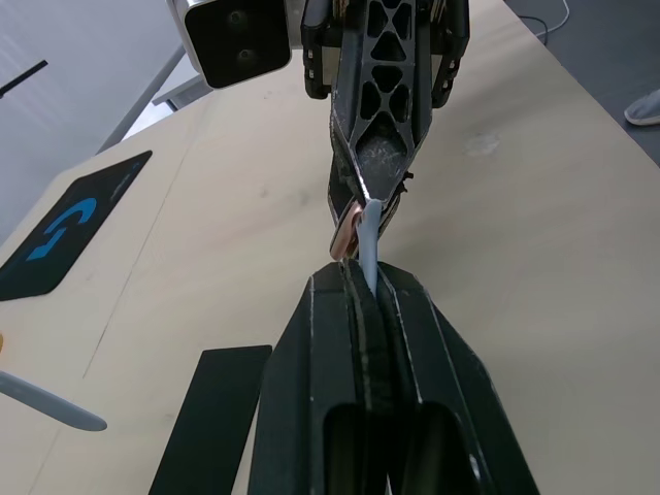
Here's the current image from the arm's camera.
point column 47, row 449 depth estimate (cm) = 27
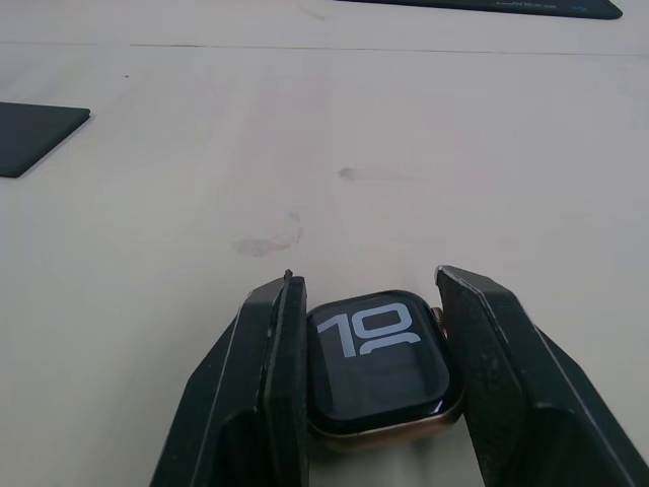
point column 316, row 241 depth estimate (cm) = 13
